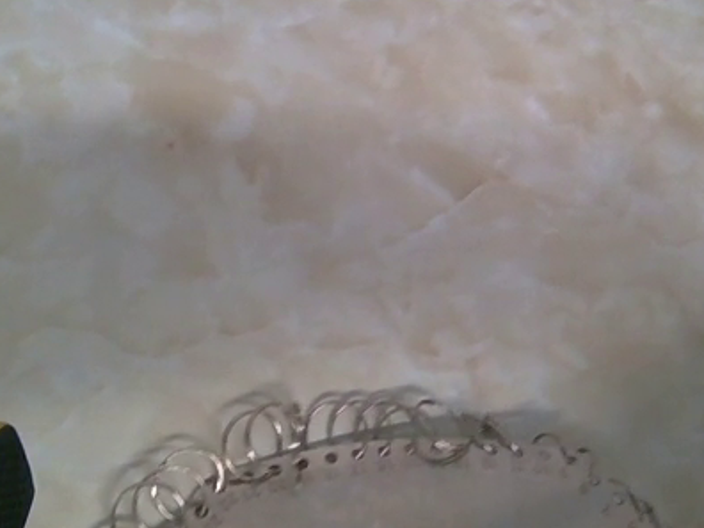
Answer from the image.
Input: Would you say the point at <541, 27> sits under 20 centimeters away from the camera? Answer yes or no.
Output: no
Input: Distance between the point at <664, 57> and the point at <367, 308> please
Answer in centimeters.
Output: ~26 centimeters
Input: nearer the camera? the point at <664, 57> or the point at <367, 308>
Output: the point at <367, 308>
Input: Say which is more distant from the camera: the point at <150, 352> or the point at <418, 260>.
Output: the point at <418, 260>
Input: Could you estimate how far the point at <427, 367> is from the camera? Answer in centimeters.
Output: ~28 centimeters
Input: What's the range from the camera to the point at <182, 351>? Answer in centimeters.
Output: ~25 centimeters
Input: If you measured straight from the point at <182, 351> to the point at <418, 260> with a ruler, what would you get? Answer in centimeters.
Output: ~10 centimeters
